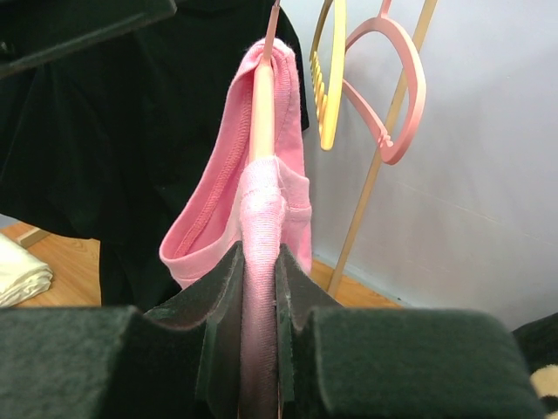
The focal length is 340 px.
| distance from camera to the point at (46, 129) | 36.7 cm. |
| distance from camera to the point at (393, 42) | 34.3 cm. |
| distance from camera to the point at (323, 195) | 76.3 cm. |
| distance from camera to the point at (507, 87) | 51.1 cm. |
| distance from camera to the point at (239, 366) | 10.7 cm. |
